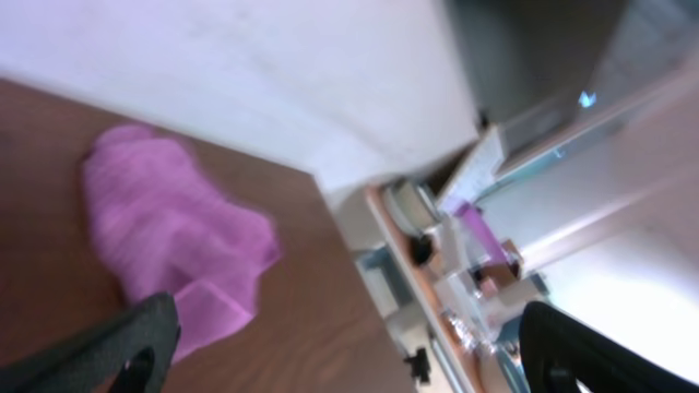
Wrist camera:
<question>How far is it from the fingertips to the purple cloth near (186, 245)?</question>
<answer>I'd put it at 27.5 centimeters.</answer>
